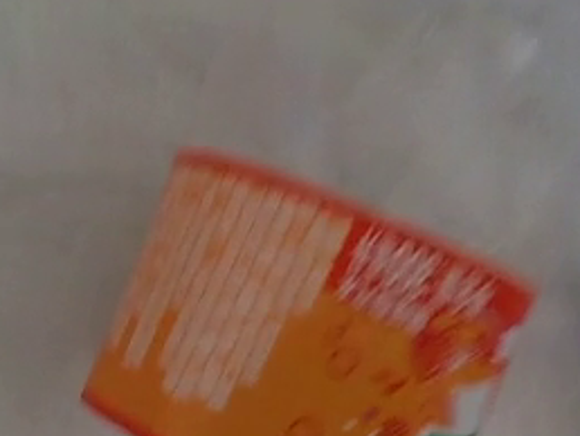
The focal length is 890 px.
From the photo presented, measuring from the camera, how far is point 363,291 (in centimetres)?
11.7

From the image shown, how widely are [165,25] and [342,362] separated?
0.279ft

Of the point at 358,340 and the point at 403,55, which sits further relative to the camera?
the point at 403,55

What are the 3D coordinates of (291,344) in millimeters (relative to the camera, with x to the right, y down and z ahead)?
(0, 17, 116)

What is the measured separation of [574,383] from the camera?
18.8 centimetres

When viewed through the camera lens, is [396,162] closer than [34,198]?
No

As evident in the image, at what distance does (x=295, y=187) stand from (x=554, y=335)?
9.3 cm

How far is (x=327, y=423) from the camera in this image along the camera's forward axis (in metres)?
0.116

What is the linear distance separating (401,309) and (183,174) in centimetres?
3.8

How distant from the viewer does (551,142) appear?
0.196 metres

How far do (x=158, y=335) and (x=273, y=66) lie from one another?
0.245 feet

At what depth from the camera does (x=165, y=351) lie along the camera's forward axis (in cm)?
11.9

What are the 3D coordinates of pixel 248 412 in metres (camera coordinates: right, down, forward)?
(-0.005, 0.026, 0.115)

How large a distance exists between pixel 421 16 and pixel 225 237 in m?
0.089

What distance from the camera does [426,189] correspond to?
0.185 meters

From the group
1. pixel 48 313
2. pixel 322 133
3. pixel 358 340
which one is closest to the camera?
pixel 358 340

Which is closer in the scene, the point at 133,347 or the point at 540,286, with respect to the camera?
the point at 133,347

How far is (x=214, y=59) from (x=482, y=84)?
5.7 cm

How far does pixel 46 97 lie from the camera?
16.3 cm

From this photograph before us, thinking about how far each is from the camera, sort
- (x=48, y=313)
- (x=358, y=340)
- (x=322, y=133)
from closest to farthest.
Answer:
(x=358, y=340) → (x=48, y=313) → (x=322, y=133)

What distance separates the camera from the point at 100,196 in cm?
16.3

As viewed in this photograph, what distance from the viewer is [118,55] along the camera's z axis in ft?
0.553

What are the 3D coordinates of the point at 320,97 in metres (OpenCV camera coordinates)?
(0.006, -0.023, 0.180)
